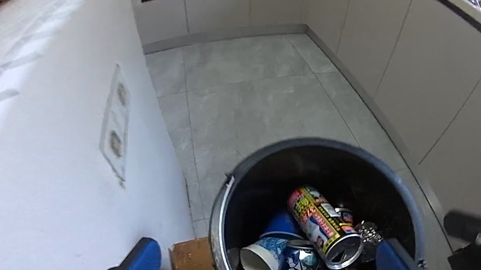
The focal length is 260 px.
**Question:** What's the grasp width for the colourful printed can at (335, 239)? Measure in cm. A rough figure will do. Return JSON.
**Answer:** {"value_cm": 5}

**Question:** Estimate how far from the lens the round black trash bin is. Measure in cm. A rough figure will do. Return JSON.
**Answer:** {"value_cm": 35}

